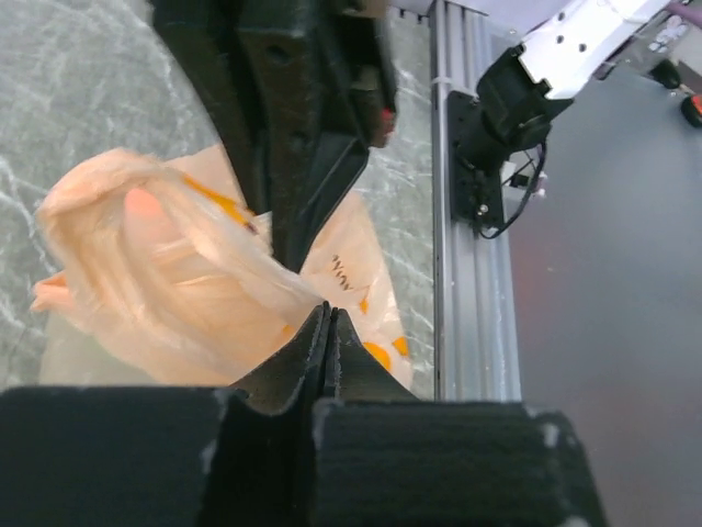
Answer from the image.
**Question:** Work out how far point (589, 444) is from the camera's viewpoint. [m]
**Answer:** 0.451 m

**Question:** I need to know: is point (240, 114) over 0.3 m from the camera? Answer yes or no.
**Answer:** No

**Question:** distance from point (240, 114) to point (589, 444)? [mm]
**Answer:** 485 mm

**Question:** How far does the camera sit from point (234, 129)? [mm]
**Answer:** 155 mm

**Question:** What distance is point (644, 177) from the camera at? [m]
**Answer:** 0.649 m

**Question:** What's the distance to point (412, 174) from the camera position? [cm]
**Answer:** 51.7 cm

